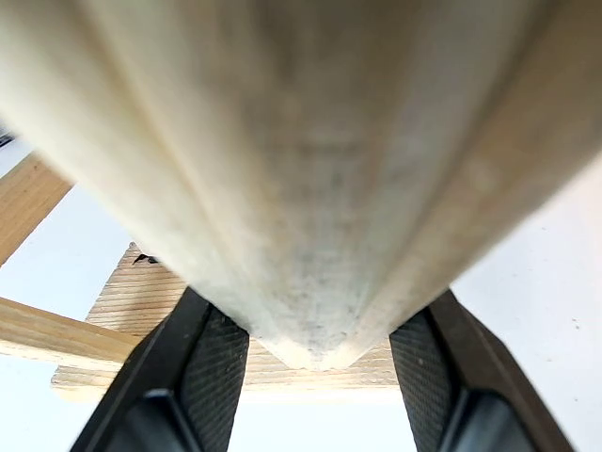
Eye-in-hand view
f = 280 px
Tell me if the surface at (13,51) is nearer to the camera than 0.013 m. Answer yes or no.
No

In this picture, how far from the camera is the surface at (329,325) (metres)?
Around 0.069 m

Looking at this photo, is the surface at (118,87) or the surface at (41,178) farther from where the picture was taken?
The surface at (41,178)

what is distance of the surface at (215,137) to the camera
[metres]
Around 0.035 m

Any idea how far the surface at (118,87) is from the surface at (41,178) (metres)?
Around 0.170 m

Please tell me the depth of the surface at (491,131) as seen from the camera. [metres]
Around 0.035 m

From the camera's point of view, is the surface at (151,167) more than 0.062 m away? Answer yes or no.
No

